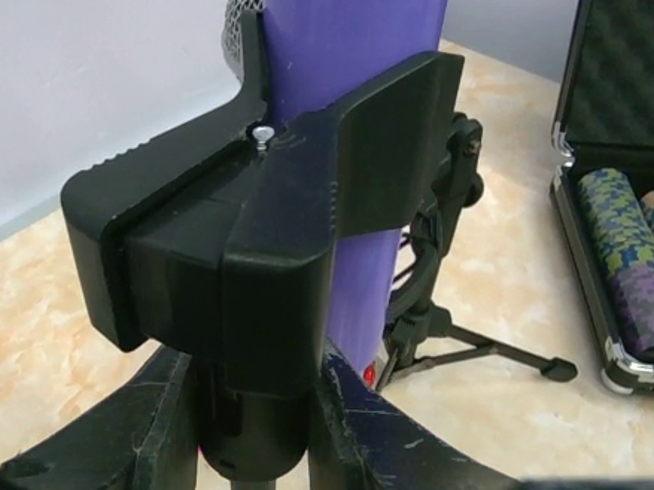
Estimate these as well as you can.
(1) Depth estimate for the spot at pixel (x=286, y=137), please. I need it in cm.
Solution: 10cm
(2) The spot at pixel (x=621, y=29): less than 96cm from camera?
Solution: Yes
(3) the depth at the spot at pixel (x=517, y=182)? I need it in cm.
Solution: 60cm
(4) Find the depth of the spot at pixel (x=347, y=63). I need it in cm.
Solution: 11cm
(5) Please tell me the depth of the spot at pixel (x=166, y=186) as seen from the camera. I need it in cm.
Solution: 9cm
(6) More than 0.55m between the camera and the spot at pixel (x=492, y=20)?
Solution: Yes
